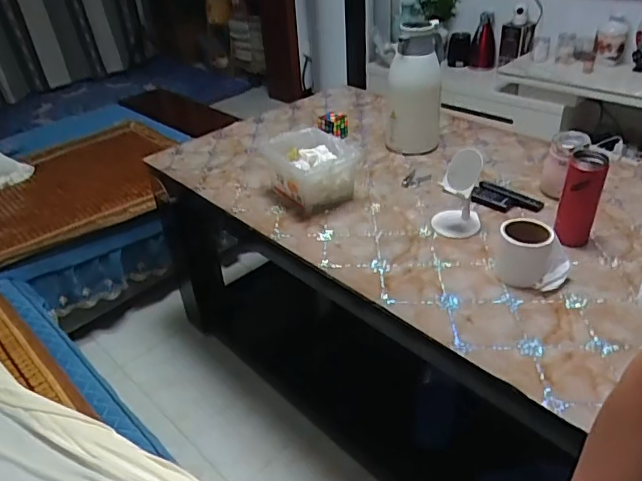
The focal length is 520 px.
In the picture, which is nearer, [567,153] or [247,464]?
[567,153]

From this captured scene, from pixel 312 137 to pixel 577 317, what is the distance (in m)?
0.677

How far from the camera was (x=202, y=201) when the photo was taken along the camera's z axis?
1244 mm

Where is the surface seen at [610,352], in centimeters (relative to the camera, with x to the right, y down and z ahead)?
(44.6, 17.3, 80.4)

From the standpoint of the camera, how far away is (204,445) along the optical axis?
1.441 metres

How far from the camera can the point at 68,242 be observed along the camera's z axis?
1.535 metres

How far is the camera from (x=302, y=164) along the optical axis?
111.9cm

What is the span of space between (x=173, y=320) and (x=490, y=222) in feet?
3.717

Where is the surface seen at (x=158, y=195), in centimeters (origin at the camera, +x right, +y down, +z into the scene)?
(-46.2, -12.9, 148.3)

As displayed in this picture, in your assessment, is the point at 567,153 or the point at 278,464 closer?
the point at 567,153

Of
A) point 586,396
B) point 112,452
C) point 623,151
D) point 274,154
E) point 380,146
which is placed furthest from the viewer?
point 623,151

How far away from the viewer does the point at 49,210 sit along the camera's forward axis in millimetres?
1549

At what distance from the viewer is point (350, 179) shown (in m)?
1.200

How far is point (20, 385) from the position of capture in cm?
103.3

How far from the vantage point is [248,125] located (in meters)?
1.537

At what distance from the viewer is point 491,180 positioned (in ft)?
4.146

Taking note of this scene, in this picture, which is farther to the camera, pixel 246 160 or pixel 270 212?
pixel 246 160

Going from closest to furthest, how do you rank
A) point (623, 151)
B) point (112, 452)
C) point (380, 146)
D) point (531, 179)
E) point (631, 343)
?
point (631, 343), point (112, 452), point (531, 179), point (380, 146), point (623, 151)

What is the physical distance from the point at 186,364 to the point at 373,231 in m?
0.872

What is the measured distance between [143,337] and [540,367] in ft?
4.411

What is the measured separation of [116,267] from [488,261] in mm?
1190

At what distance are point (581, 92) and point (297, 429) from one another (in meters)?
2.097

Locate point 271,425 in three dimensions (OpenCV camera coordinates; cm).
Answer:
(-13.4, 50.4, 142.3)
